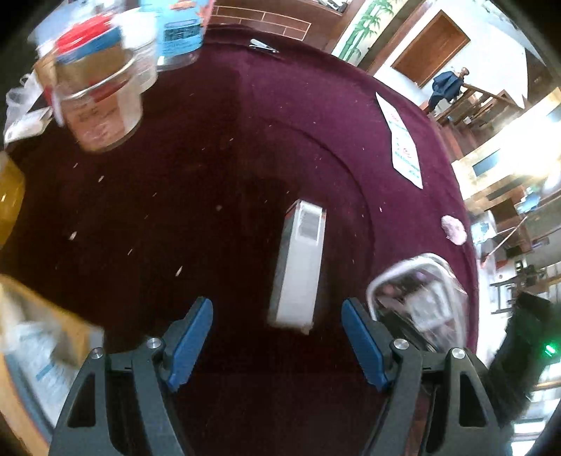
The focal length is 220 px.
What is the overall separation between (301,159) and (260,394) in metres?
0.22

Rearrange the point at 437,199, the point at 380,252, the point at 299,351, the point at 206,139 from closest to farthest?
the point at 299,351
the point at 206,139
the point at 380,252
the point at 437,199

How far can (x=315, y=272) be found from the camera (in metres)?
0.15

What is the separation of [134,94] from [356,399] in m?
0.36

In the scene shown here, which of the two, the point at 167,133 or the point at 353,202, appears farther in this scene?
the point at 353,202

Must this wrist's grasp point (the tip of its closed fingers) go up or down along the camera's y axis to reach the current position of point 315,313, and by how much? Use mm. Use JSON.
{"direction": "down", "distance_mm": 25}

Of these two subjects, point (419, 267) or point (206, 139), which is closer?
point (419, 267)

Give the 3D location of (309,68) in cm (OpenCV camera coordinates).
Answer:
(5.9, -31.4, 29.7)

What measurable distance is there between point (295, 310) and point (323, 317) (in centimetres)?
4.7

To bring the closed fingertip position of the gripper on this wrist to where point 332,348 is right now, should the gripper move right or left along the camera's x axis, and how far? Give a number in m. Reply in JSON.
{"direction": "right", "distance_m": 0.049}

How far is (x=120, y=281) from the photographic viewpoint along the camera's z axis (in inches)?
5.13

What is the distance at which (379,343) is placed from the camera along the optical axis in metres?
0.07

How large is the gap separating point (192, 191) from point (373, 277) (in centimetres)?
18.9

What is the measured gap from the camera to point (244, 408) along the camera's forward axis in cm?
13.0

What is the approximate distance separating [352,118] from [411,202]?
154 mm

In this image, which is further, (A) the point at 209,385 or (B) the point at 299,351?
(B) the point at 299,351

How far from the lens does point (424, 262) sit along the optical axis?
0.13 meters

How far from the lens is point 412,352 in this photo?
0.210 ft

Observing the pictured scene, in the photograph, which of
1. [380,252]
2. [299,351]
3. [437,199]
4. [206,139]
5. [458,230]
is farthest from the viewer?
[437,199]

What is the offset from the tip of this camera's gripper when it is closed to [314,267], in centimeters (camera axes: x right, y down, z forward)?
(2.7, -1.6, 2.3)

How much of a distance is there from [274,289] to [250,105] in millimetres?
209

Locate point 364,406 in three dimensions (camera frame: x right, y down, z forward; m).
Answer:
(0.088, 0.165, 0.156)

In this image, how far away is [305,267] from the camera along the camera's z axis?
0.496 feet

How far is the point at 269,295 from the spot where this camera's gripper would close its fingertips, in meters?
0.04

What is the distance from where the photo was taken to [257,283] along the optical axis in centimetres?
16.4

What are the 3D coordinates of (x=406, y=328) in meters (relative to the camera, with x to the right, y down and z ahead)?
(0.093, 0.062, 0.126)

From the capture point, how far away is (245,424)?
0.411ft
